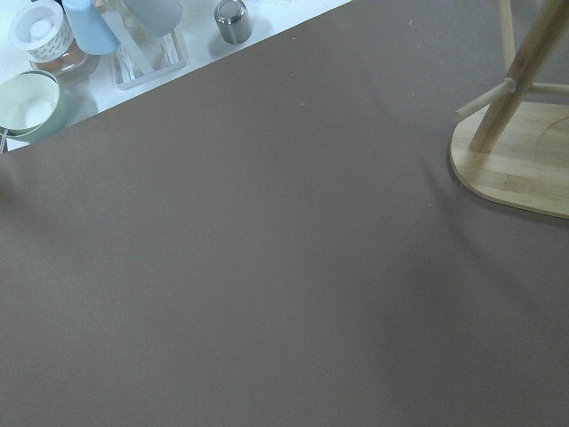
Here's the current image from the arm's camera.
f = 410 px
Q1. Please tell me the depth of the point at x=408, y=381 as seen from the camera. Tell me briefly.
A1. Depth: 0.427 metres.

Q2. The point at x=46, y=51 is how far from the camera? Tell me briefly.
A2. 0.701 metres.

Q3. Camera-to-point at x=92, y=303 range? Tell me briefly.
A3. Close to 0.514 metres.

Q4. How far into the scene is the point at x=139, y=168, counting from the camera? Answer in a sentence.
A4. It's roughly 0.567 metres from the lens.

